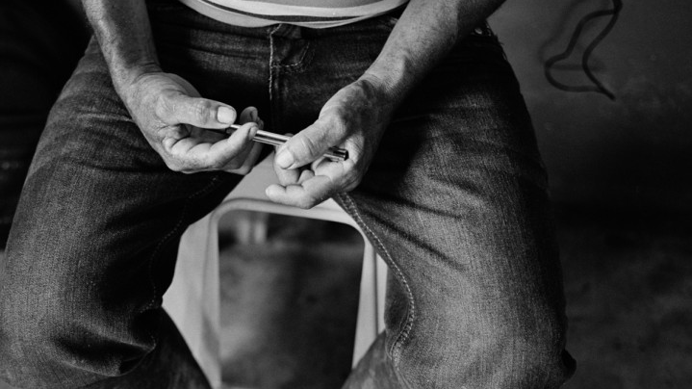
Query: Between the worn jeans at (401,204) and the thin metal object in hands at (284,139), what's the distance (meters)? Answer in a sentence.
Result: Between the worn jeans at (401,204) and the thin metal object in hands at (284,139), the distance is 0.14 meters.
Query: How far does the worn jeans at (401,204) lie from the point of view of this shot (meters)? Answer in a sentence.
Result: The scene depth at the worn jeans at (401,204) is 1.26 meters.
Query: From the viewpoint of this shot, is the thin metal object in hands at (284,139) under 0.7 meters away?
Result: no
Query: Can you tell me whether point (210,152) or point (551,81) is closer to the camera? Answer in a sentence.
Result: Of the two, point (210,152) and point (551,81), the one nearest the camera is point (210,152).
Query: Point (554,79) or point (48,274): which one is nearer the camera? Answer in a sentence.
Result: Comparing point (554,79) with point (48,274), the nearer to the camera is point (48,274).
